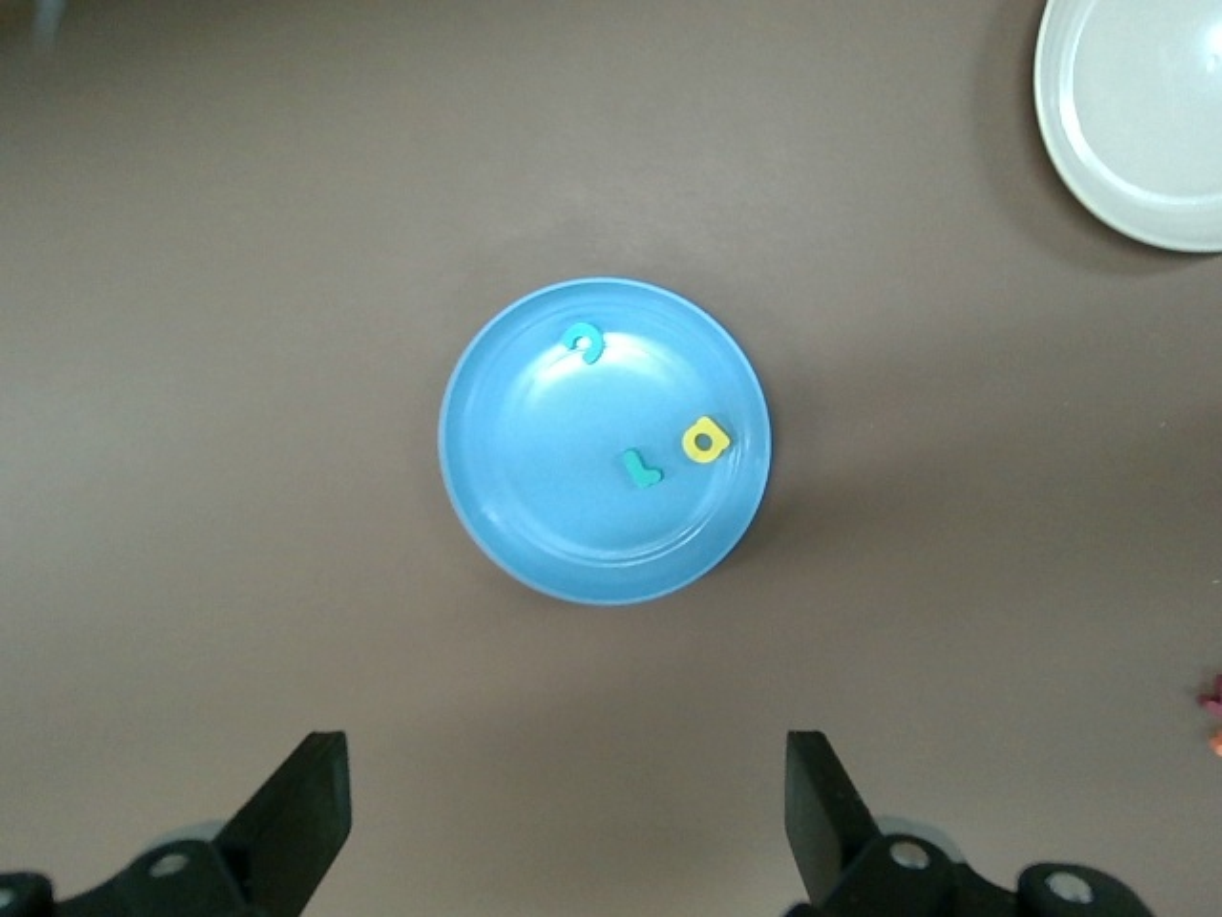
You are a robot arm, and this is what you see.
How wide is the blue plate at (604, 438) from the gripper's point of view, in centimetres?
19.8 centimetres
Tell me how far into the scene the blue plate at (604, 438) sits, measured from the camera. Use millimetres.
457 millimetres
